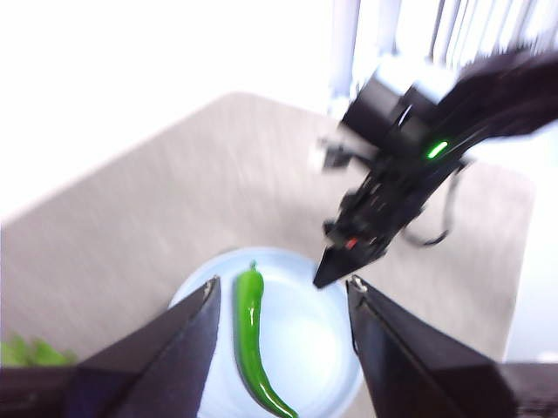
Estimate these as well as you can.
[request] Find how much deeper the plate at (305, 340) is than the spot at (183, 397) in this image. (Unit: metres) No need to be exact.
[reply] 0.42
[request] Distance of the spot at (75, 171) from the lens? (Unit: metres) No need to be exact.
[reply] 0.78
[request] Which is farther out, the spot at (36, 224) or the spot at (347, 115)?
[reply] spot at (36, 224)
[request] What's the distance to the spot at (223, 231) from the camera position? (Unit: metres) No need to be exact.
[reply] 0.67
[request] From where this photo was taken, how far away is the spot at (323, 118)? (Unit: metres) No need to be exact.
[reply] 0.96
[request] Is the spot at (228, 101) out past 2 metres from the camera? (Y/N)
[reply] N
